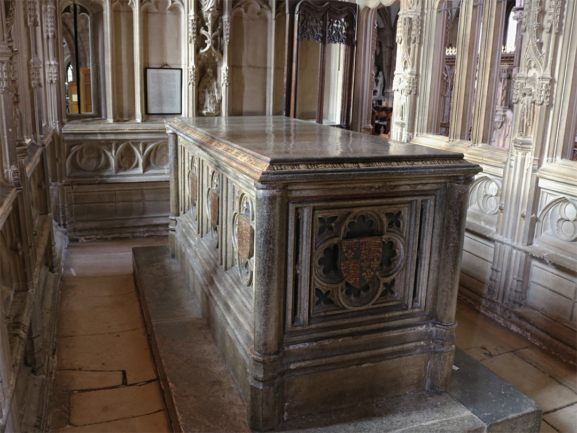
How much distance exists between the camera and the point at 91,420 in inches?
114

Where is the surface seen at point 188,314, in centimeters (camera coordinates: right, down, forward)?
(-67, 66, 361)

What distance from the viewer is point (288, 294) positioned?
241 cm

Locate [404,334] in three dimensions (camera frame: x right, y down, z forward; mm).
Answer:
(574, 584, 2648)

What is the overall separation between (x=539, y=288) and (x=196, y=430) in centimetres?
298

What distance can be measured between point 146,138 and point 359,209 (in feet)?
14.8

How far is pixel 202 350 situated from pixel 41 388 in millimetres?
862

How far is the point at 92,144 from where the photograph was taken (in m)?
6.21

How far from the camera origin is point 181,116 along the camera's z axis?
6.69 metres

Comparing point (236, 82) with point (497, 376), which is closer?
point (497, 376)

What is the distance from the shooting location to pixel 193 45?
20.3ft

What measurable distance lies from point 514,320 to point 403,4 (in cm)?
325

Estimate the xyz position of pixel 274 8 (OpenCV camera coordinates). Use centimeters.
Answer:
(-16, -250, 643)

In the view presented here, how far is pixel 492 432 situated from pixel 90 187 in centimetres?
511

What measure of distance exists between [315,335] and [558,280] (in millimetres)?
2418

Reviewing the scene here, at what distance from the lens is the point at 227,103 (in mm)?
6516

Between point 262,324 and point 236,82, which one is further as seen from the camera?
point 236,82

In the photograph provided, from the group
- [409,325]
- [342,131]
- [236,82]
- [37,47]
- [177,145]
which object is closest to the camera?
[409,325]

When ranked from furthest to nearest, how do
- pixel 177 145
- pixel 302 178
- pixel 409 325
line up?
pixel 177 145
pixel 409 325
pixel 302 178

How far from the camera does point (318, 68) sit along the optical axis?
7027 mm

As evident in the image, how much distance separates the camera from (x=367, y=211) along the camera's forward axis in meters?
2.46

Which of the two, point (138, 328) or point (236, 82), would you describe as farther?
point (236, 82)

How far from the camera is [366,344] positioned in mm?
2588
